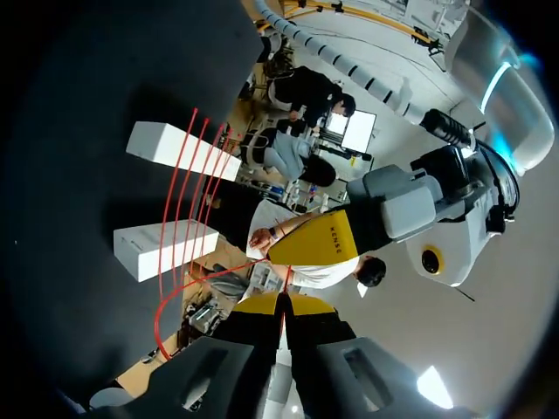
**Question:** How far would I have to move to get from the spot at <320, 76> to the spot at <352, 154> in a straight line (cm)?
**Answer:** 214.9

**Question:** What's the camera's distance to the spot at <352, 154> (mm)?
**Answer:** 3150

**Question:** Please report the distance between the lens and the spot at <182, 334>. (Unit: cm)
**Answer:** 193.4

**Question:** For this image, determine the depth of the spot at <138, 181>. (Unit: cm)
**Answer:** 28.9

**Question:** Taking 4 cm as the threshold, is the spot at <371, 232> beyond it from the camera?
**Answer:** yes

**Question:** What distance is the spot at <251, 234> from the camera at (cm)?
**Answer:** 105.0

